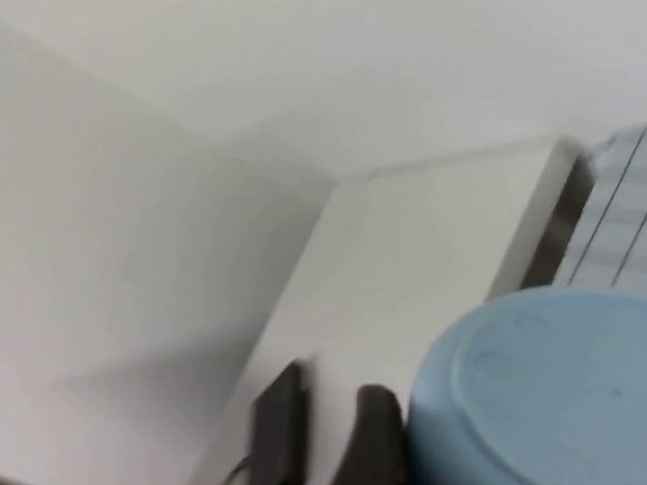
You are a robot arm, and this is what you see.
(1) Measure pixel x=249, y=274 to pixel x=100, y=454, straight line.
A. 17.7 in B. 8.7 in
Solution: A
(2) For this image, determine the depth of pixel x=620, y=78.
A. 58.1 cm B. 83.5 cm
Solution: A
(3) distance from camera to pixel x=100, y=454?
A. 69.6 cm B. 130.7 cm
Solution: B
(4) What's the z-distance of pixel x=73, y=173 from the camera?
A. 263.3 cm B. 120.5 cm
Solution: B
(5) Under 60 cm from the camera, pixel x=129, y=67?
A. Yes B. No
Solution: B
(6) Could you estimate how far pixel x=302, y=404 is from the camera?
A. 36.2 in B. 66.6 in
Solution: A
